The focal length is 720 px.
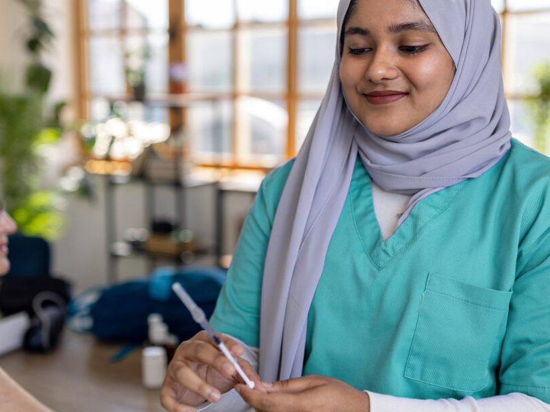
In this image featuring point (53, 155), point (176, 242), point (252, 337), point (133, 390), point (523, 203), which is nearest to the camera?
point (523, 203)

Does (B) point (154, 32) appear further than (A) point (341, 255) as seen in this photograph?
Yes

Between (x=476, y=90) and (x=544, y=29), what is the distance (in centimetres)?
339

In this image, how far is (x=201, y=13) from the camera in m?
5.19

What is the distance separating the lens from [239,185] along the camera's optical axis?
16.0ft

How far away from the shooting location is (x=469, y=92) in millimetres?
1153

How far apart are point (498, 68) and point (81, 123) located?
4.70 m

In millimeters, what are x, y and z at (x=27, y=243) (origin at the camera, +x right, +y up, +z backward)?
(-1240, -190, -3499)

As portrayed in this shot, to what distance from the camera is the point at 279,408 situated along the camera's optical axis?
1.00 m

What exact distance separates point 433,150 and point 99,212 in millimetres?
4653

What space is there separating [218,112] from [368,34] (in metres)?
4.12

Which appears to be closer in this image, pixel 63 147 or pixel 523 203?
pixel 523 203

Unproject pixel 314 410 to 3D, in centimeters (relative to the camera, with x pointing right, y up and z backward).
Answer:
(5, -28, -98)

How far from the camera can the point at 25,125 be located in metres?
4.98

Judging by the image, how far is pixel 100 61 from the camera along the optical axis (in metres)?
5.78

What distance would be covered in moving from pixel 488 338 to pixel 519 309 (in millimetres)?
63

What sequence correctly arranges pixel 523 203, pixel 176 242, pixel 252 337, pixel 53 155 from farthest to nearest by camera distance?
1. pixel 53 155
2. pixel 176 242
3. pixel 252 337
4. pixel 523 203

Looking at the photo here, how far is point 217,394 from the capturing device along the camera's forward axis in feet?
3.71

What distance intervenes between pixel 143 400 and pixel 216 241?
9.24ft

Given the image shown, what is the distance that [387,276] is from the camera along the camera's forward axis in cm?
114

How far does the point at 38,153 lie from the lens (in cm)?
513

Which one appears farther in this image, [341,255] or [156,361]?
[156,361]

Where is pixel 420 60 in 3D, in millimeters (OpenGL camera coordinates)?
(218, 219, -1095)
